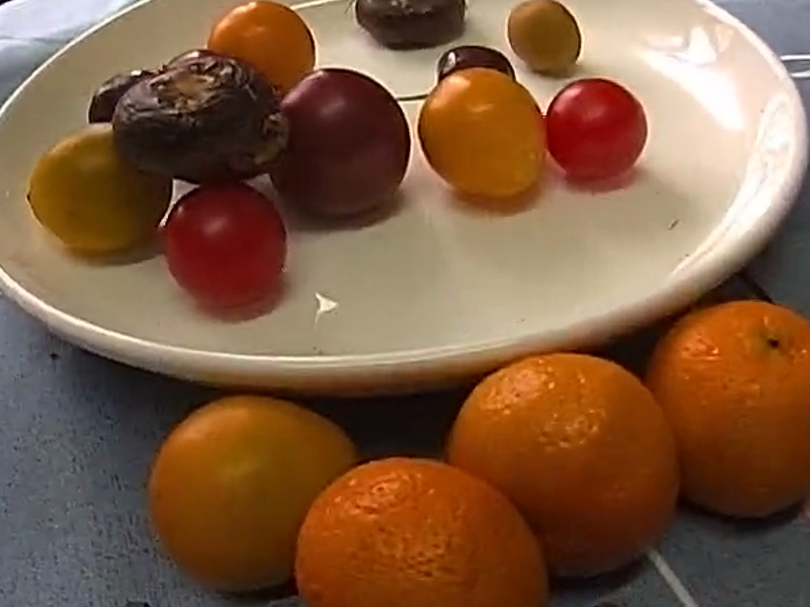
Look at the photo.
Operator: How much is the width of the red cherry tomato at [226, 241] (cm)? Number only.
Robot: 3
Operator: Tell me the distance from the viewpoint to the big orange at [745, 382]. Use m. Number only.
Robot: 0.14
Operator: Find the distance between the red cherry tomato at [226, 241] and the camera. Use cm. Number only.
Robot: 19
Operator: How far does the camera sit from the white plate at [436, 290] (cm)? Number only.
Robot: 21
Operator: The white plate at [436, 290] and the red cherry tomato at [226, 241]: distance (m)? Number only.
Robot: 0.05
